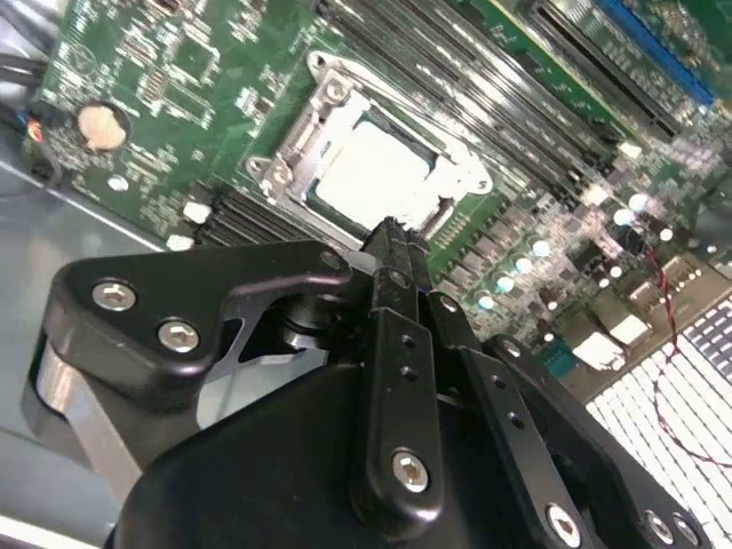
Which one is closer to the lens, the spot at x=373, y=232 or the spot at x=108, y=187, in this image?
the spot at x=373, y=232
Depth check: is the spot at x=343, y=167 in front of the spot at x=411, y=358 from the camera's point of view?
nope
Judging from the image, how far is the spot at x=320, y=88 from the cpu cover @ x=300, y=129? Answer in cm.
2.0 cm
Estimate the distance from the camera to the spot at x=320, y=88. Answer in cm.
19.5 cm
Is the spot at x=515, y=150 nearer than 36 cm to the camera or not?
yep
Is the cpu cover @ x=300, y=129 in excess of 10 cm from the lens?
yep
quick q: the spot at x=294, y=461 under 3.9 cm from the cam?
nope
